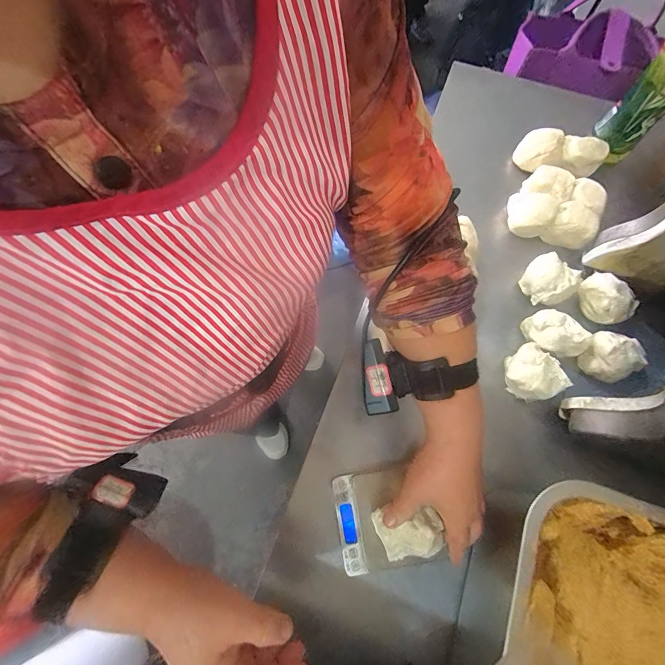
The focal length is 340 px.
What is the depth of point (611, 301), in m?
0.45
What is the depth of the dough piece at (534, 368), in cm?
43.7
